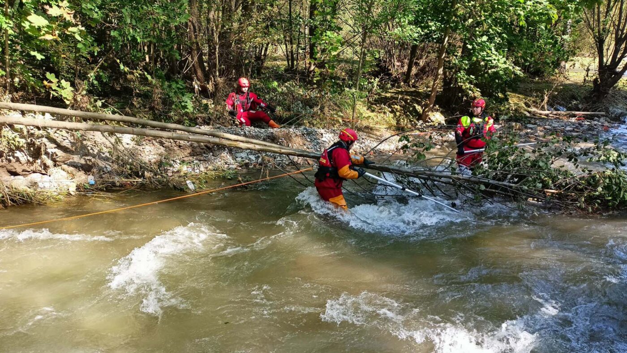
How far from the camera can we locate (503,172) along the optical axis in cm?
682

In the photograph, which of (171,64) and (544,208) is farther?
(171,64)

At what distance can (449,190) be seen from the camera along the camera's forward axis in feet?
25.4

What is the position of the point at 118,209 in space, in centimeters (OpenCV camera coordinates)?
(-322, 54, 636)

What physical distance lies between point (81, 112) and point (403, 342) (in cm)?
560

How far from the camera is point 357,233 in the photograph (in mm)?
6098

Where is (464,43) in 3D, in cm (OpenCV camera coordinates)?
(441, -389, 1127)

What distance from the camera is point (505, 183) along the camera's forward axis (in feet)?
21.1

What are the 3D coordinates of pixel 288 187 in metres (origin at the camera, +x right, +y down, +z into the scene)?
(-0.51, 0.22, 7.95)

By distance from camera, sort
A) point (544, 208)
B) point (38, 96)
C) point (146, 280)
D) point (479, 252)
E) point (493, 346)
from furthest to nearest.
point (38, 96), point (544, 208), point (479, 252), point (146, 280), point (493, 346)

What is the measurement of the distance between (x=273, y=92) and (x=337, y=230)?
6512 mm

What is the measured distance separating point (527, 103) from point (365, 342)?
522 inches

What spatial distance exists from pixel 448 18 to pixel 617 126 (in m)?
7.61

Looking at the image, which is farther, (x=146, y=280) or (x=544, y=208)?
(x=544, y=208)

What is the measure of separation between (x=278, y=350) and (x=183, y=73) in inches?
343

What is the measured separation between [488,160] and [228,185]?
508 centimetres

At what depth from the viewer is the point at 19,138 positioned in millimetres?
6273

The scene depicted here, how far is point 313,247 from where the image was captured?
5566 mm

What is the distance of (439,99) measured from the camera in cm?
1313

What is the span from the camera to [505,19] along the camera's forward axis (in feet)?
34.8

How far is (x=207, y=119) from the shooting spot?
9.93 m

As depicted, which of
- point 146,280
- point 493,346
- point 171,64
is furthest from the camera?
point 171,64

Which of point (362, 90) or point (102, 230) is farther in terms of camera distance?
point (362, 90)
